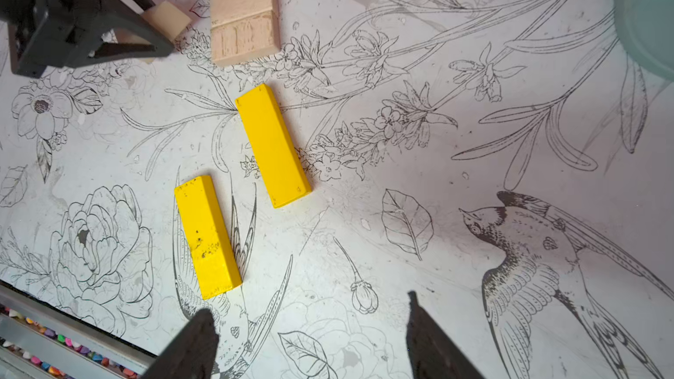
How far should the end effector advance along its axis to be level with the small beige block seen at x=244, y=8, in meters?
The approach depth from the fingertips to the small beige block seen at x=244, y=8 is about 0.216m.
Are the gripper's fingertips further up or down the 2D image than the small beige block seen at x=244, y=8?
The gripper's fingertips are further down in the 2D image.
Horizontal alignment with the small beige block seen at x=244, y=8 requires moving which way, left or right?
Relative to the end effector, the small beige block seen at x=244, y=8 falls on the left.
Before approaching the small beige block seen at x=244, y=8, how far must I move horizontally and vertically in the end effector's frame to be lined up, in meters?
The alignment correction needed for the small beige block seen at x=244, y=8 in the end effector's frame is 0.057m to the left and 0.082m up.
